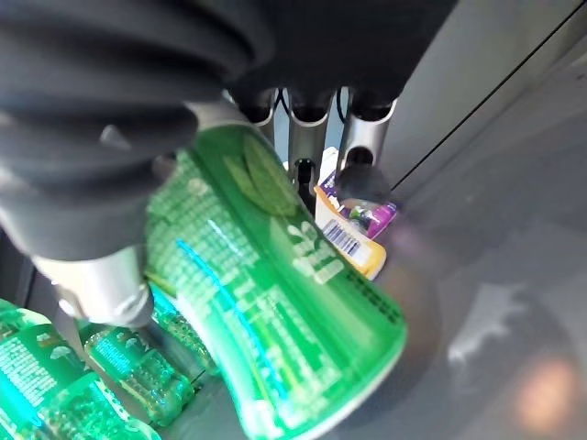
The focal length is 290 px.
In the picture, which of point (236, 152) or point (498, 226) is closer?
point (236, 152)

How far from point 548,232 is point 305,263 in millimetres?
73

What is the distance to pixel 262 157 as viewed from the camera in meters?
0.081

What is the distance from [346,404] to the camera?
0.062 metres

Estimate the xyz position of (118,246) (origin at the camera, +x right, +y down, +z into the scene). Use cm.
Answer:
(-3.6, 0.3, 6.5)

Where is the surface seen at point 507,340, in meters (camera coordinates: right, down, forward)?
(0.054, 0.025, 0.068)

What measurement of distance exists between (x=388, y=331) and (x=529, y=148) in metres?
0.124

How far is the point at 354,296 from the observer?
7.1 centimetres

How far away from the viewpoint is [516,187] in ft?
0.383

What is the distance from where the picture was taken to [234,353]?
0.070 m

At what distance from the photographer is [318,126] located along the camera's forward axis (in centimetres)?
11.2

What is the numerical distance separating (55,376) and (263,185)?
224 mm

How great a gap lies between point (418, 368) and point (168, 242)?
0.079 metres

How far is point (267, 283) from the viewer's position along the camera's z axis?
0.229ft

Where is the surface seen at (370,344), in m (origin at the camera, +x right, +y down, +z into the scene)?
(0.021, 0.025, 0.066)

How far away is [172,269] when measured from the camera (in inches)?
2.95

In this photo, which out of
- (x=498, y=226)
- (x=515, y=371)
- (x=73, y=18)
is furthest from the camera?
(x=498, y=226)

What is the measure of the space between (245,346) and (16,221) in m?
0.052

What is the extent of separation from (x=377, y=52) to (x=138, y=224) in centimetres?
6.7

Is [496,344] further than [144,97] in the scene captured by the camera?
Yes

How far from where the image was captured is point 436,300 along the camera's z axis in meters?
0.103

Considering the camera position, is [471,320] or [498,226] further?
[498,226]

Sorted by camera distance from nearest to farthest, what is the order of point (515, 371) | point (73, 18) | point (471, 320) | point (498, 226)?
point (73, 18), point (515, 371), point (471, 320), point (498, 226)
